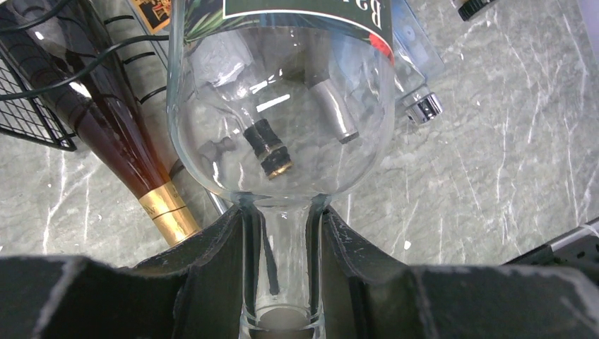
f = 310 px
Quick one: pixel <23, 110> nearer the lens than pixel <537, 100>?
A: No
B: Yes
B
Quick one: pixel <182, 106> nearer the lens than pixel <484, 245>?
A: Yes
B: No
A
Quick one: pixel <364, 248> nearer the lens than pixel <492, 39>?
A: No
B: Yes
B
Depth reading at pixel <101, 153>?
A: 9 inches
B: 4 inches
A
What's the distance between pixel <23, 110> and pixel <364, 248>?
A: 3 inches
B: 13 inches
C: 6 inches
B
